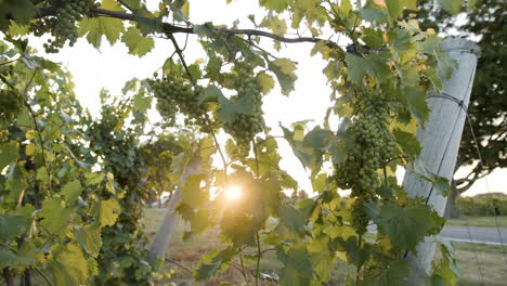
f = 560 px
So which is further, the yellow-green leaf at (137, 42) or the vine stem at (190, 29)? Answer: yellow-green leaf
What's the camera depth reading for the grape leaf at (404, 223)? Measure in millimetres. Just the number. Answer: 1079
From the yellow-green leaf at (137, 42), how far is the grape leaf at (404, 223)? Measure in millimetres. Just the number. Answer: 664
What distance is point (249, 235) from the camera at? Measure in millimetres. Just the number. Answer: 988
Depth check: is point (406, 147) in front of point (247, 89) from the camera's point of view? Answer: no
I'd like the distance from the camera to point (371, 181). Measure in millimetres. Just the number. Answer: 1089
